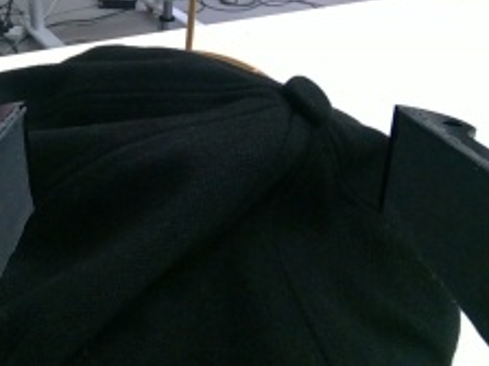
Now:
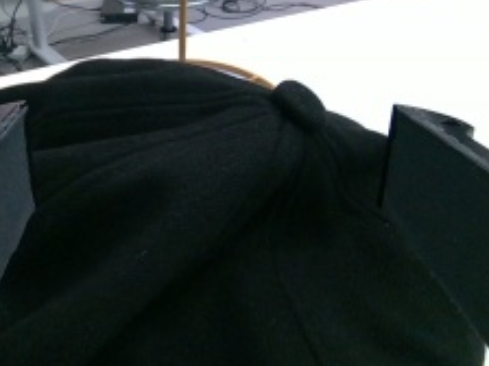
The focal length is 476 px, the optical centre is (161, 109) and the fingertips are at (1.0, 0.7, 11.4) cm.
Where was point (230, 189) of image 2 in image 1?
[239, 174]
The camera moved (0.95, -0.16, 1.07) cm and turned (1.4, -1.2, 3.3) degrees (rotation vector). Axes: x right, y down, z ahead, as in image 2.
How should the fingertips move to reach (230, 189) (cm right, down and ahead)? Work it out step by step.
Same point in image 1: (239, 174)
Lens distortion: small
Without the rotation = (239, 174) rotated by (-1.4, 1.2, -3.3) degrees = (254, 181)
Parallax in x = 254 − 230 = 24 px
Pixels from centre = 254 − 161 = 93 px
Depth = (focal length × move right − pixels from centre × move ahead) ÷ parallax = (476 × 0.95 − 93 × 1.07) ÷ 24 = (452.2 − 99.51) ÷ 24 = 352.69 ÷ 24 = 14.7 cm
Right of the camera = (x − centre x) × depth ÷ focal length = (230 − 161) × 14.7 ÷ 476 = 2.1 cm
Down from the camera = (y − centre y) × depth ÷ focal length = (189 − 109) × 14.7 ÷ 476 = 2.5 cm
From the fingertips = (right, down, depth) − fingertips = (2.1, 2.5, 14.7) − (1.0, 0.7, 11.4) = (1.1, 1.8, 3.3) cm
Is that point where the fingertips would close? no
